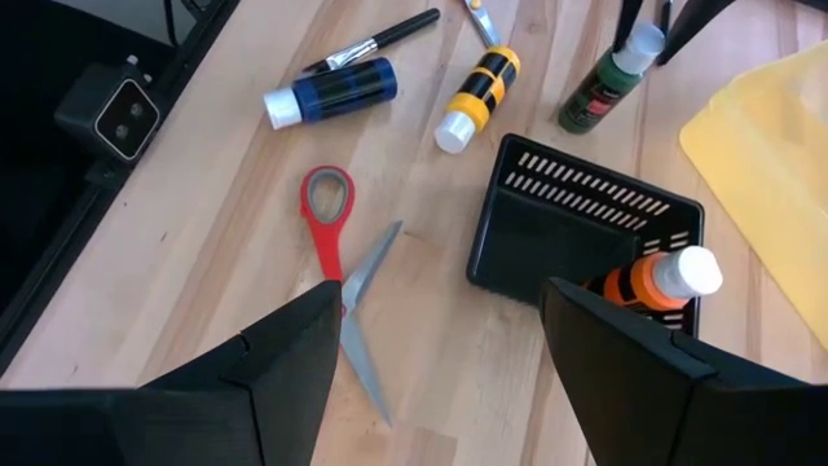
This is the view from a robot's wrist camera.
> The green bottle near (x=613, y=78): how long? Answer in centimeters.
9.8 centimeters
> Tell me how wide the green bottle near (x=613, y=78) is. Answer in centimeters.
3.1 centimeters
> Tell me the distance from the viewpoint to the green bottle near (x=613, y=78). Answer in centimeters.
29.9 centimeters
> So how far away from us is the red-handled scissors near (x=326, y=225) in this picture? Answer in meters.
0.298 meters
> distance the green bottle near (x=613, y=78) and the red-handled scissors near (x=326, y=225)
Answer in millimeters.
230 millimeters
